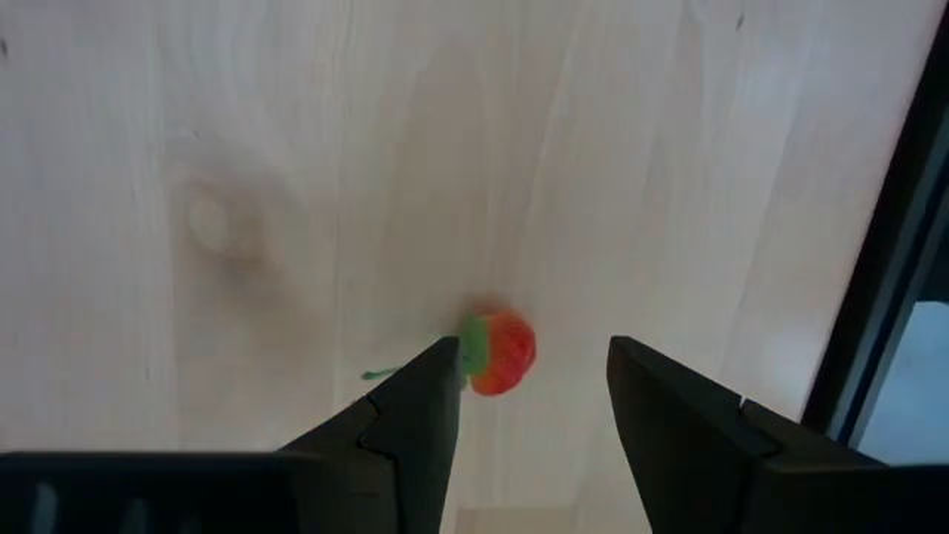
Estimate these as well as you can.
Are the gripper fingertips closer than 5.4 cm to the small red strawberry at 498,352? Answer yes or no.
yes

